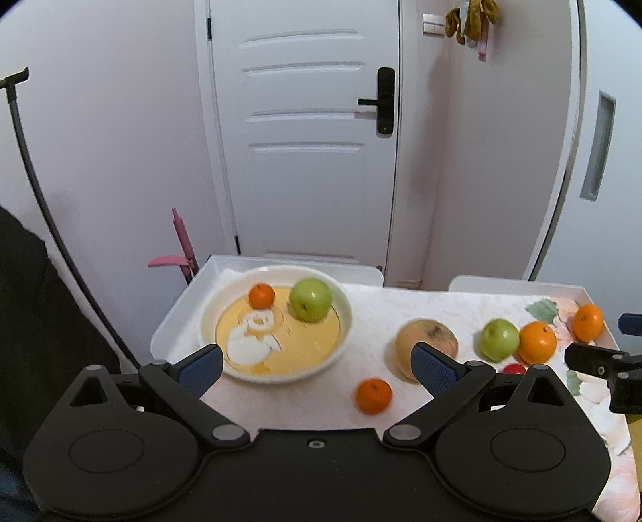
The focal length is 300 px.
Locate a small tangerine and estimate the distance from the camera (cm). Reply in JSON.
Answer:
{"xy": [261, 296], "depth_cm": 39.7}

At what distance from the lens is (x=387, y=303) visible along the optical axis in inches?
16.54

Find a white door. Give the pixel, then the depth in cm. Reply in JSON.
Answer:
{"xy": [309, 140], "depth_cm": 113.9}

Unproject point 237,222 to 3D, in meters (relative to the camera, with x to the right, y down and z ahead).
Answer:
(-0.395, -0.281, 1.430)

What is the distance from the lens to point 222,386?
1.041 ft

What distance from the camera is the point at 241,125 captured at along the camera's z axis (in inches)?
44.39

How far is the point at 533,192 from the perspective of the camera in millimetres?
424

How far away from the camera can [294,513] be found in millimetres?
39

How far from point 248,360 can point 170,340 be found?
107 mm

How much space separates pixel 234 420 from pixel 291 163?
1.13 meters

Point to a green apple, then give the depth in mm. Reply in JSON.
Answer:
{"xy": [310, 300], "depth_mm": 366}

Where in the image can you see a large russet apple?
(425, 337)

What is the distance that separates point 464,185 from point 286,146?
0.73 m

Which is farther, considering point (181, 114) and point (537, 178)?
point (181, 114)

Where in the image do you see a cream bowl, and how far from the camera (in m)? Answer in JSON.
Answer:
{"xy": [341, 341], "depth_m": 0.344}

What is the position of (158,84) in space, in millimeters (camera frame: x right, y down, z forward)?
(-550, -674, 769)

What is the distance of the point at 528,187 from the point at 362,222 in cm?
91.3

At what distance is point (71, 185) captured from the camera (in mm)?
541

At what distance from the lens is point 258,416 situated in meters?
0.29

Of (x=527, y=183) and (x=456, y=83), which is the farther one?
(x=456, y=83)

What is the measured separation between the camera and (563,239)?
40.6 centimetres

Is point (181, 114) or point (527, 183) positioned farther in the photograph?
point (181, 114)
